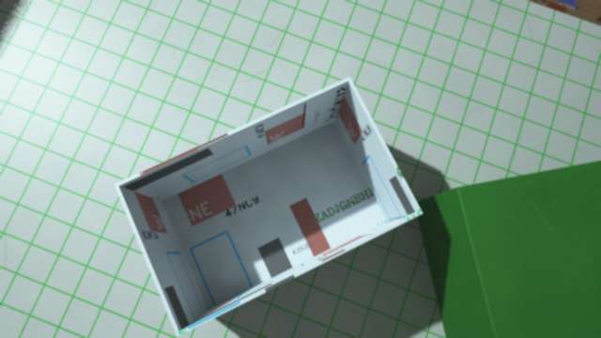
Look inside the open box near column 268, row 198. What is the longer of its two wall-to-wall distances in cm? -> ~15 centimeters
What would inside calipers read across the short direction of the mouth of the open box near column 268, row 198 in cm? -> ~9 centimeters
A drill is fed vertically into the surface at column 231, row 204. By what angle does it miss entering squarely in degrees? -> ~0 deg
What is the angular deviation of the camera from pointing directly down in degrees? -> ~11 deg
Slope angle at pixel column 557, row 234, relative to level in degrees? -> ~0 deg
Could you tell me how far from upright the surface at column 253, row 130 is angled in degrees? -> ~0 deg
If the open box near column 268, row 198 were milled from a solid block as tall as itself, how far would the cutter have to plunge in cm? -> ~8 centimeters
